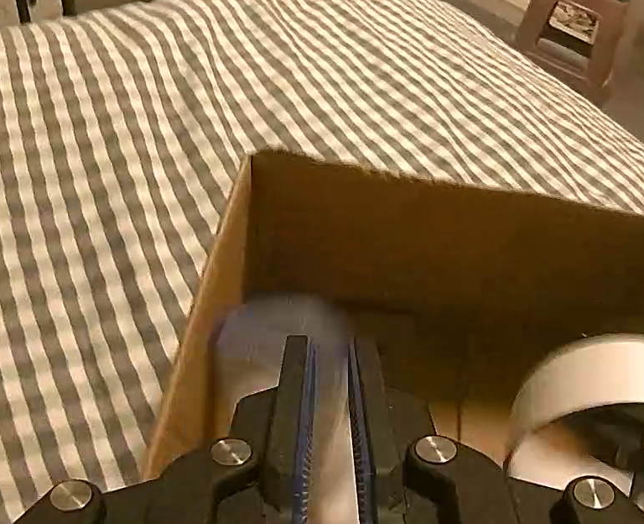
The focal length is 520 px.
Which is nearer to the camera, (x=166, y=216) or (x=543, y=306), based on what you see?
(x=543, y=306)

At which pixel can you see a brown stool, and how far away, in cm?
[573, 23], 164.6 cm

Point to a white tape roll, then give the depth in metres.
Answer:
(615, 385), 0.142 metres

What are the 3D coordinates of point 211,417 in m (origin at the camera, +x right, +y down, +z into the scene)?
(-0.040, 0.057, 0.181)

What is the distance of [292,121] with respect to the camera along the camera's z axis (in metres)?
0.376

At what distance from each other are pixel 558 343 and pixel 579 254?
0.074 meters

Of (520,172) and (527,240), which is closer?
(527,240)

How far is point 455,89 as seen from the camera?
1.466ft

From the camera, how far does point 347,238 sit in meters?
0.237

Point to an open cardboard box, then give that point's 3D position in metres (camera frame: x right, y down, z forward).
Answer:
(474, 233), at (0.069, -0.012, 0.228)

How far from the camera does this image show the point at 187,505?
0.217 feet

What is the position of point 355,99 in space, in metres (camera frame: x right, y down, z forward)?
(0.027, -0.133, 0.409)

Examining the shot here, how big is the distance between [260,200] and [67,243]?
0.136 m

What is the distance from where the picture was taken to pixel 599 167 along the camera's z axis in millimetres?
401

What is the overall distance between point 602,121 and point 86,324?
52.3 centimetres

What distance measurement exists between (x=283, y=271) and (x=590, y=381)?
15.6 cm

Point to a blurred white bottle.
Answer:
(281,327)

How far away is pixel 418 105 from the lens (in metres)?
0.416

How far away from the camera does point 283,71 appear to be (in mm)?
411

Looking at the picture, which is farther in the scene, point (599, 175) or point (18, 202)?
point (599, 175)

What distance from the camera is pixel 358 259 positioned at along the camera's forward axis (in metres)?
0.247
